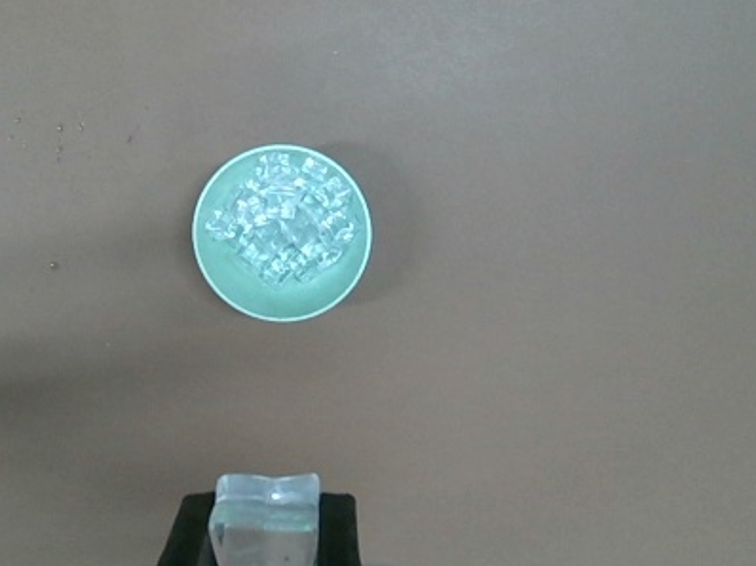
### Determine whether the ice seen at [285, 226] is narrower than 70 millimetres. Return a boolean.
false

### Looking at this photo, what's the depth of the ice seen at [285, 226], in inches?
22.5 inches

